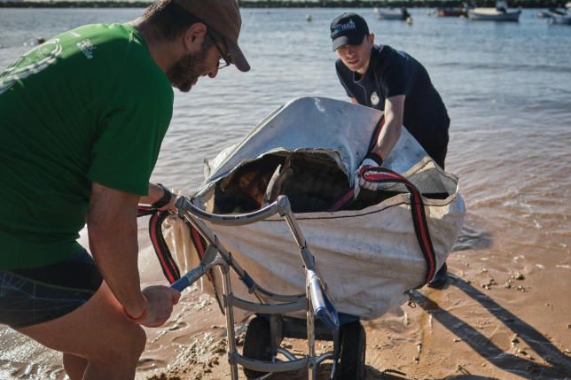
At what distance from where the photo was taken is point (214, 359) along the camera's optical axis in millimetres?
3471

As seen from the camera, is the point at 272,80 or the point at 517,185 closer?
the point at 517,185

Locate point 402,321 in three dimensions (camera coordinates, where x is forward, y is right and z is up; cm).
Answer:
(381, 88, -99)

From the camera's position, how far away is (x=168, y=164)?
8.38 metres

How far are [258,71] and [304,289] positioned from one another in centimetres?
1854

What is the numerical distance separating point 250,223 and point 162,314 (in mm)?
615

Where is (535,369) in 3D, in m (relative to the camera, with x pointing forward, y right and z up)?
(3.16, 1.60, -1.16)

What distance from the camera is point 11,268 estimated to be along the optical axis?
1.87 metres

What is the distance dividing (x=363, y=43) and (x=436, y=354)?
2.40 metres

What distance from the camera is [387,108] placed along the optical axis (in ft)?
12.5

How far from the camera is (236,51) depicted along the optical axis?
7.06 ft

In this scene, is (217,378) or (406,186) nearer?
(406,186)

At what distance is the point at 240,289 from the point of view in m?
2.79

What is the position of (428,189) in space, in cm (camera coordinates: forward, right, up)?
(334, 95, 1)

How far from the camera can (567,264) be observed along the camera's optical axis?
4524 mm

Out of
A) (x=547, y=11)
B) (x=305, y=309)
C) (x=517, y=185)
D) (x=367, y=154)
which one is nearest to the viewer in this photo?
(x=305, y=309)

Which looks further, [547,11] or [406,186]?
[547,11]

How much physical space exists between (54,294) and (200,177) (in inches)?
225

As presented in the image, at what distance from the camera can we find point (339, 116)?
3362 millimetres

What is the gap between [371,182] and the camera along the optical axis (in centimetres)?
293

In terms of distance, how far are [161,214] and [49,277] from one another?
0.87 metres

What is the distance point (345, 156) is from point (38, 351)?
250 cm

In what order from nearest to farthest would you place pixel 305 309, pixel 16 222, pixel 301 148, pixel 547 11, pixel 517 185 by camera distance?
pixel 16 222
pixel 305 309
pixel 301 148
pixel 517 185
pixel 547 11
